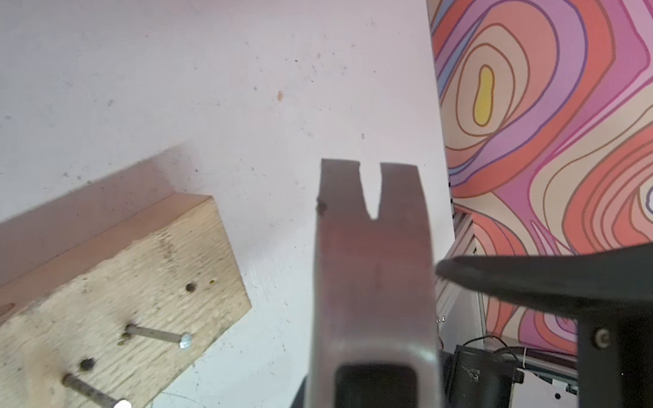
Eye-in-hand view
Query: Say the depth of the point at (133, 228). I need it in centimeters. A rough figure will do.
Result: Approx. 23 cm.
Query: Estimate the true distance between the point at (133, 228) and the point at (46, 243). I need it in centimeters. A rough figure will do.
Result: Approx. 4 cm.
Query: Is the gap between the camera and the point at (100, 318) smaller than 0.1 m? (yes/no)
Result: No.
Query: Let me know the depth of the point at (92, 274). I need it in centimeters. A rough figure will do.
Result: Approx. 20 cm.
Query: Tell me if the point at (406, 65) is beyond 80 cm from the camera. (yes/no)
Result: No.
